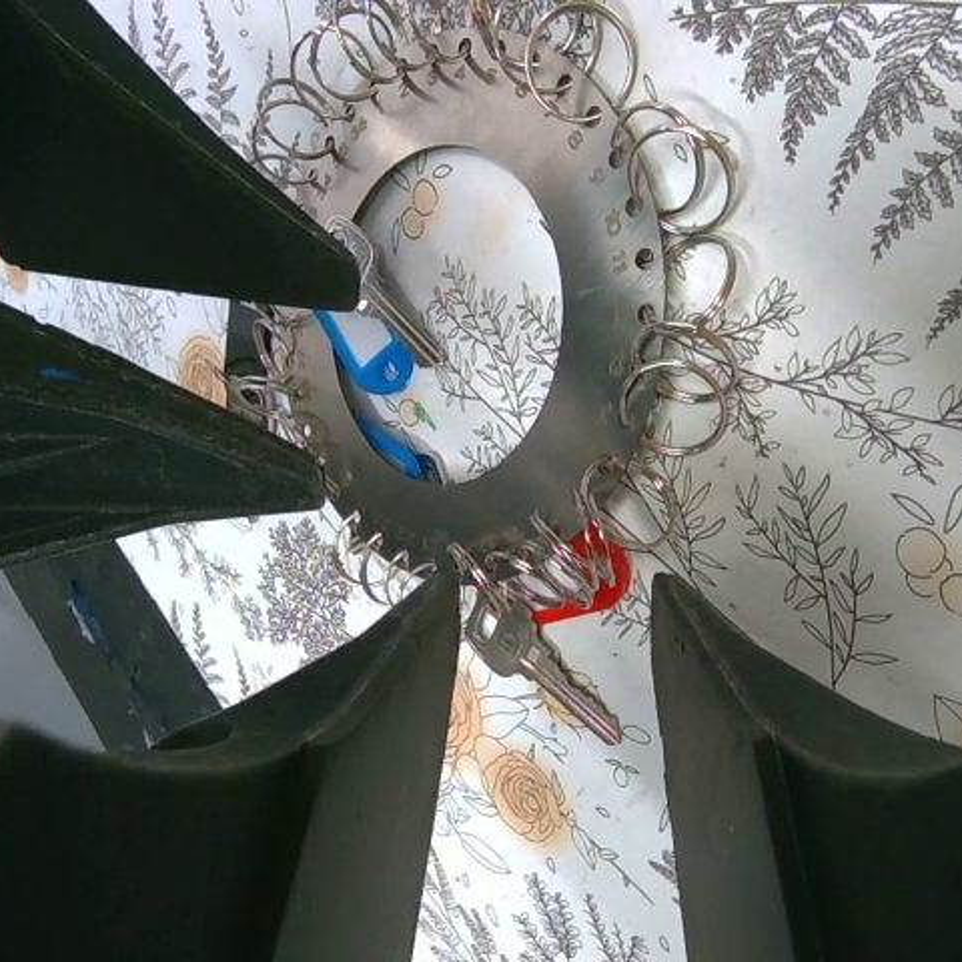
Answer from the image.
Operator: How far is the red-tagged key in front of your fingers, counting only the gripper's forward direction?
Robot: 0.9 in
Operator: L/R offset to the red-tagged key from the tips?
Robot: right 0.5 in
